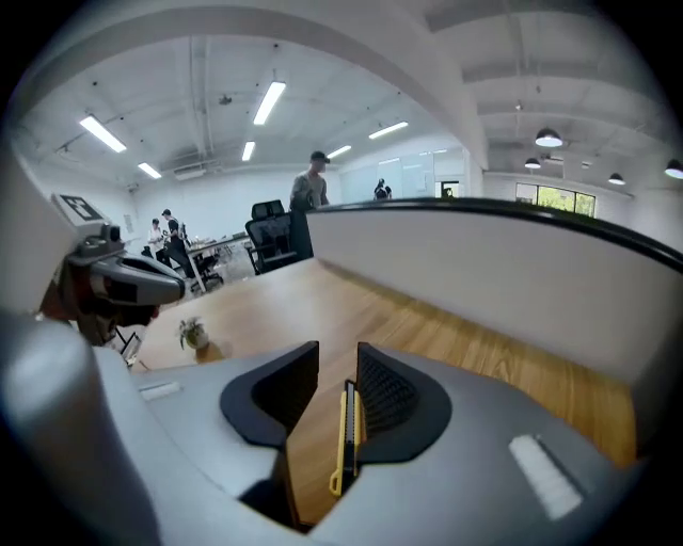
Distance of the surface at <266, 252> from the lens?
1.693 m.

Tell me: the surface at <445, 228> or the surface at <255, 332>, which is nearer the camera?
The surface at <445, 228>.

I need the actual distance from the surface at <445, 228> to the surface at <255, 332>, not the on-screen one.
0.543 m.

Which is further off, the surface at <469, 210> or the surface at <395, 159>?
The surface at <395, 159>.

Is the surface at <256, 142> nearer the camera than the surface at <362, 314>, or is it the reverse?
The surface at <362, 314>.

